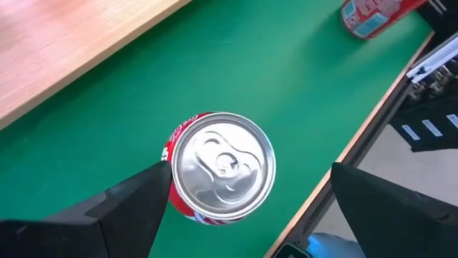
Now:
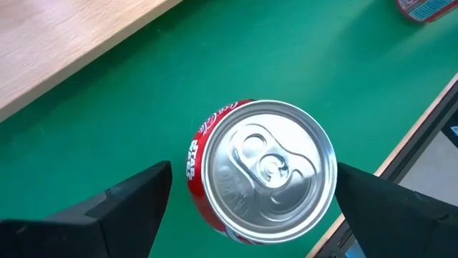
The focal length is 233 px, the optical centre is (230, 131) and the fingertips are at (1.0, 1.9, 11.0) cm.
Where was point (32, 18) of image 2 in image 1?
[19, 43]
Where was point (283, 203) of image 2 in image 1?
[236, 189]
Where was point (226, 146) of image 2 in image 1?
[190, 149]
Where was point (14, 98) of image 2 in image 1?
[6, 114]
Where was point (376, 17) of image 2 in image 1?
[328, 35]
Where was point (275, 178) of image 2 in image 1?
[228, 171]
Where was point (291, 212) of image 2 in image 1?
[242, 196]
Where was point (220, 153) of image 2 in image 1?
[185, 154]
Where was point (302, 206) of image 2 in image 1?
[250, 191]
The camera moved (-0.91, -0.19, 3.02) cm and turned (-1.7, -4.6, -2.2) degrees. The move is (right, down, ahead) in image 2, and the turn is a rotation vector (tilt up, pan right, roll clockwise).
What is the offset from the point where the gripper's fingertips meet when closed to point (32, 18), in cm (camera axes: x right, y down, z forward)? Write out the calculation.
Match in image 1: (19, 43)
Lens distortion: small
Without the rotation = (19, 43) rotated by (1.7, 4.6, 2.2) degrees = (52, 34)
Shift in x = 52 - 32 = 20 px
Pixels from centre = 52 - 230 = -178 px
Depth = (focal length * move right - pixels from centre * move ahead) / shift = (233 * (-0.91) - (-178) * 3.02) / 20 = (-212.03 - (-537.56)) / 20 = 325.53 / 20 = 16.3 cm
Right of the camera ≈ -14.1 cm
Down from the camera ≈ -8.0 cm
Offset = (right, down, depth) - fingertips = (-14.1, -8.0, 16.3) - (1.0, 1.9, 11.0) = (-15.1, -9.9, 5.3) cm
If I closed now, would that point be between the fingertips? no
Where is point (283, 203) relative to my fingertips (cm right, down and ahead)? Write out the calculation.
Match in image 1: (236, 189)
Lens distortion: small
Without the rotation = (236, 189) rotated by (1.7, 4.6, 2.2) degrees = (253, 183)
Shift in x = 253 - 283 = -30 px
Pixels from centre = 253 - 230 = 23 px
Depth = (focal length * move right - pixels from centre * move ahead) / shift = (233 * (-0.91) - 23 * 3.02) / (-30) = (-212.03 - 69.46) / (-30) = -281.49 / (-30) = 9.4 cm
Right of the camera = (x - centre x) * depth / focal length = (283 - 230) * 9.4 / 233 = 2.1 cm
Down from the camera = (y - centre y) * depth / focal length = (203 - 131) * 9.4 / 233 = 2.9 cm
Offset = (right, down, depth) - fingertips = (2.1, 2.9, 9.4) - (1.0, 1.9, 11.0) = (1.1, 1.0, -1.6) cm
If I closed now, would that point be between the fingertips? yes
